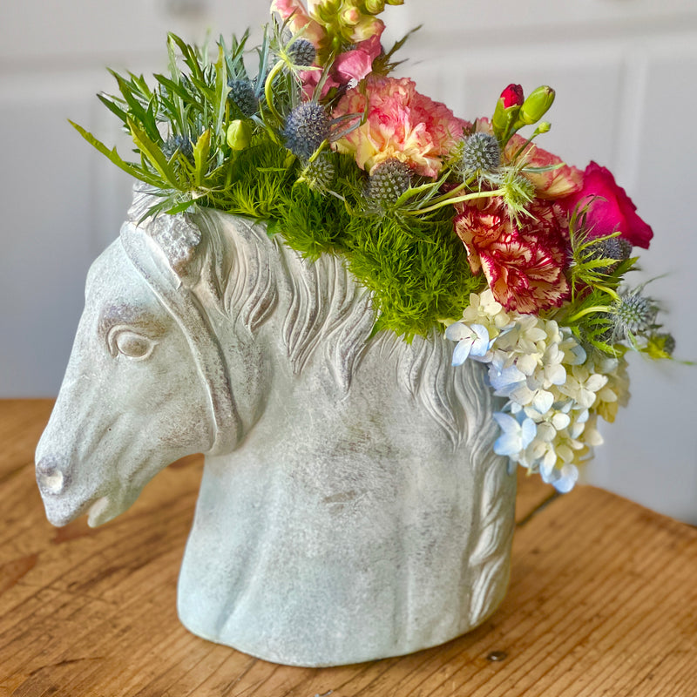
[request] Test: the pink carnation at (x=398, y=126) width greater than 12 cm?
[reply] no
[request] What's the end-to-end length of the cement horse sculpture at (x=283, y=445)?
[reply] It comes to about 29.4 cm.
